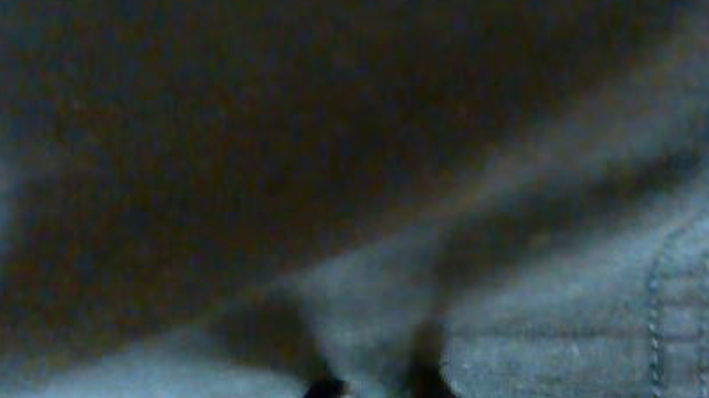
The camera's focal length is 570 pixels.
If I'm looking through this camera, how far away is the spot at pixel (100, 381)? Give it in millimeters. No need to be exact. Number only.
96
distance from camera to the spot at pixel (223, 272)? Give it in millimeters. No need to be exact. Number only.
80
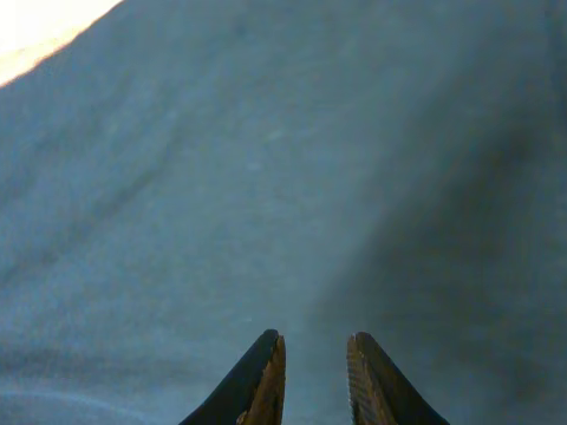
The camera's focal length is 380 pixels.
If I'm looking through this camera, how far away is the spot at pixel (287, 299)? Give it in millimeters. No need to be exact. Number only.
184
distance from camera to the spot at pixel (280, 252)? Give it in millimeters. No need to be exact. Number only.
181
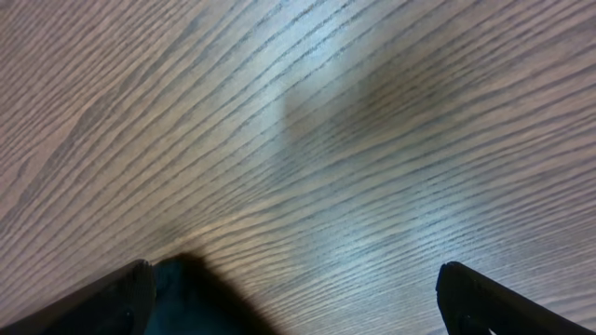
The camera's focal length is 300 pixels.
If I'm looking through this camera, how far away is the spot at pixel (413, 148)? Give it in millimeters. No need to be exact. Number only.
190
distance from camera to the spot at pixel (518, 207)? Give it in millimeters. No need to be exact. Number only.
192
